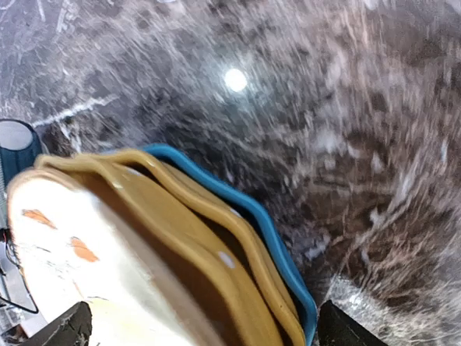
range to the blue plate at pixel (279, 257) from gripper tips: 4 cm
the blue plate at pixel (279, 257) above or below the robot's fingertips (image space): above
